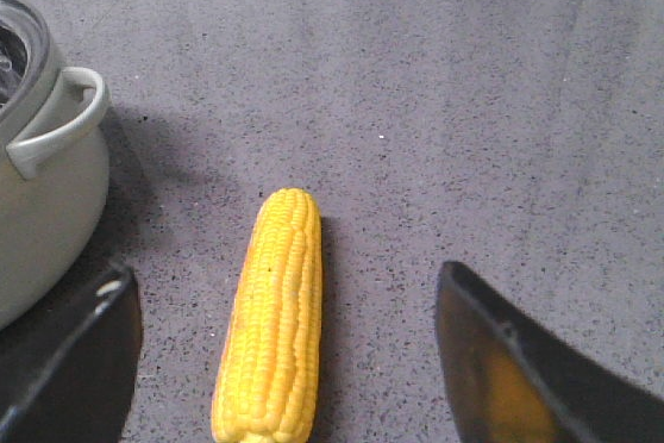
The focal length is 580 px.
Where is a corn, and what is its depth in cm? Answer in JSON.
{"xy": [265, 392], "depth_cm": 26.5}
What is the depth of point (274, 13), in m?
0.62
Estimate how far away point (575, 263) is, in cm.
35.3
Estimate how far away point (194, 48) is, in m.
0.59
